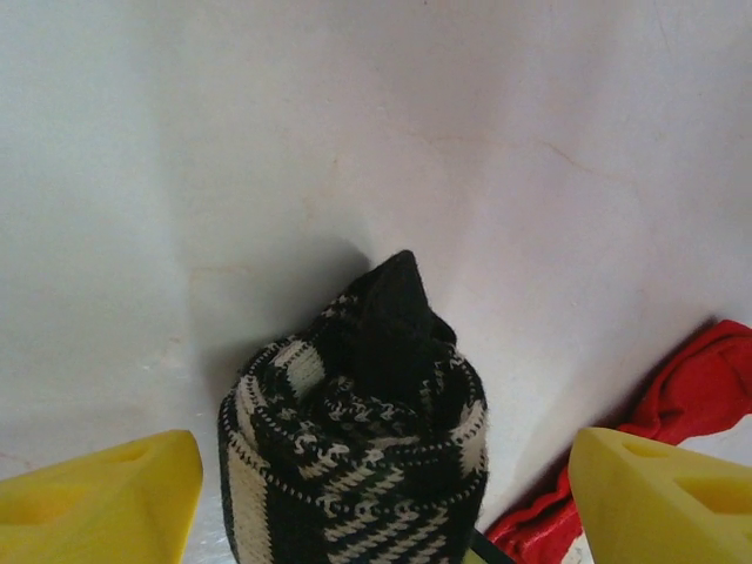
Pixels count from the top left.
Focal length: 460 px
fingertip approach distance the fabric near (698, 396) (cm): 12.2
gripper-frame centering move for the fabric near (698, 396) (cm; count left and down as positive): -16.6, 8.6
